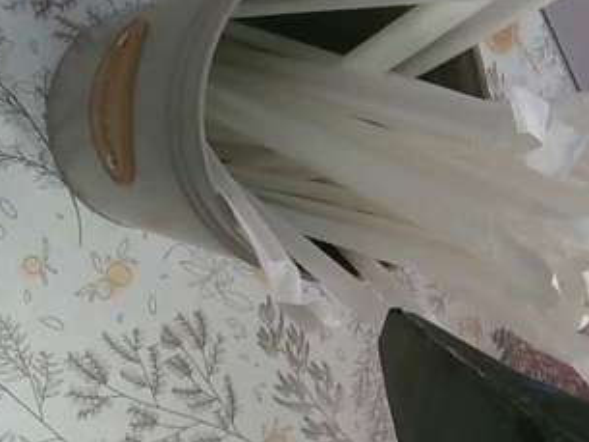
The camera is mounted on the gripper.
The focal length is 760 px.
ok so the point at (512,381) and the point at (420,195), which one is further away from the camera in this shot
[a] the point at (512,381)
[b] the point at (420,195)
b

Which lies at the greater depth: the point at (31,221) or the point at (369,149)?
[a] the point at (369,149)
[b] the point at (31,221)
b

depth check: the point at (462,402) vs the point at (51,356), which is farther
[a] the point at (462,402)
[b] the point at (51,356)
b

